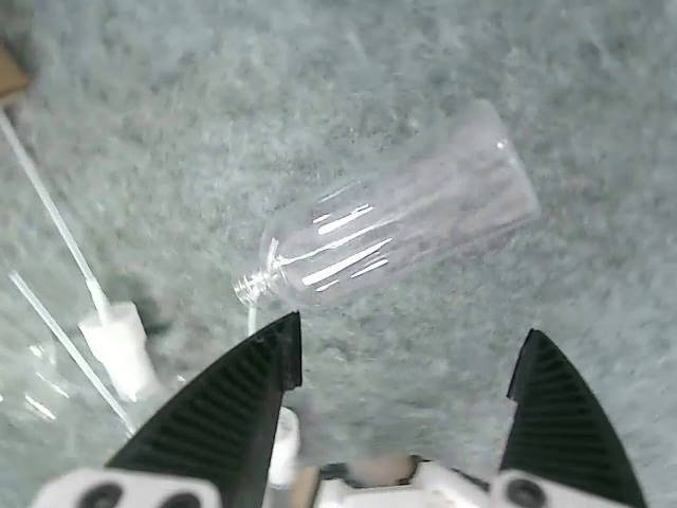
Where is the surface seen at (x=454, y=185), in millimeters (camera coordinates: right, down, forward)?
(41, -27, 187)

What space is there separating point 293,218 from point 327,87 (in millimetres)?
52

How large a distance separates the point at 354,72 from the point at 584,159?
3.66 inches

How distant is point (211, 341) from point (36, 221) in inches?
3.39

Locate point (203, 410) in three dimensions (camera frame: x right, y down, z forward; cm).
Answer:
(-2.9, 3.0, 9.4)

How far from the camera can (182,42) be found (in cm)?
16.9

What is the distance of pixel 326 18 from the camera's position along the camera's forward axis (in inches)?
6.47

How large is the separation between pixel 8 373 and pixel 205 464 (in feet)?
0.65

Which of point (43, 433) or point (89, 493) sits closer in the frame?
point (89, 493)

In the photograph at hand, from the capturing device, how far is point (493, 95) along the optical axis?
173mm

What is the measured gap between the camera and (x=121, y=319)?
7.91 inches

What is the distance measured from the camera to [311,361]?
0.719 feet

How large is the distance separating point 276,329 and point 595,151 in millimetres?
139

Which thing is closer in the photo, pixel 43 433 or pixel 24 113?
pixel 24 113

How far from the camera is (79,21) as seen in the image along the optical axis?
0.17m

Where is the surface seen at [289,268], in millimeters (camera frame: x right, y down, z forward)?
(-25, 5, 201)

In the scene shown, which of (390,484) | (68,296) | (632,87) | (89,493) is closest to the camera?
(89,493)

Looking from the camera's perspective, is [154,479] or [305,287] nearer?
[154,479]

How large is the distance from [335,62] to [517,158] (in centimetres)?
7.7

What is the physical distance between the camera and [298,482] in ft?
0.82

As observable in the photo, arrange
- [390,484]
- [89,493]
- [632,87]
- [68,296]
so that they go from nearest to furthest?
[89,493]
[632,87]
[68,296]
[390,484]

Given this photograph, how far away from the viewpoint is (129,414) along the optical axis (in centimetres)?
23.4

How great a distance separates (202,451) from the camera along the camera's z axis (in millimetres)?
86
